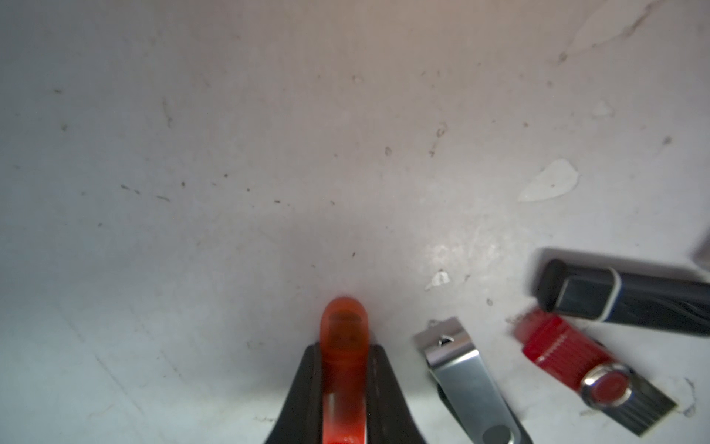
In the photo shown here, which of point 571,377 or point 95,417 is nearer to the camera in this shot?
point 571,377

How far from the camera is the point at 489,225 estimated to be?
83 millimetres

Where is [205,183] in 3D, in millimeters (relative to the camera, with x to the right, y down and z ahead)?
(-48, -11, 83)

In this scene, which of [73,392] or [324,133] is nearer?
[324,133]

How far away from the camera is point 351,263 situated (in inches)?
3.47

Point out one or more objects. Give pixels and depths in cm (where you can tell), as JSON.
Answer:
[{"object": "orange translucent usb flash drive", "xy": [344, 326]}, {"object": "silver swivel drive", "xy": [465, 381], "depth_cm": 8.9}]

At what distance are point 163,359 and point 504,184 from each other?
0.465ft

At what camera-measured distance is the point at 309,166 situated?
80 mm

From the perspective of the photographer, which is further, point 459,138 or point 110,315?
point 110,315

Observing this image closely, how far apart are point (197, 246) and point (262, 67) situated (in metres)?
0.060

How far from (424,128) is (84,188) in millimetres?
115

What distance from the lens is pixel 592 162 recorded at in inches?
3.02

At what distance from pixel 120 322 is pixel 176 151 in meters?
0.070

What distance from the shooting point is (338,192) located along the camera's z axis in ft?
0.269

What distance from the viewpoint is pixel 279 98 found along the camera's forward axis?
0.249 feet

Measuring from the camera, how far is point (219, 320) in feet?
0.314

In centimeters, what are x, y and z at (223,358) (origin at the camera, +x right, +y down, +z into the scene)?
(-5.1, 5.2, 10.0)

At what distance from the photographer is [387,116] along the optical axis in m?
0.076
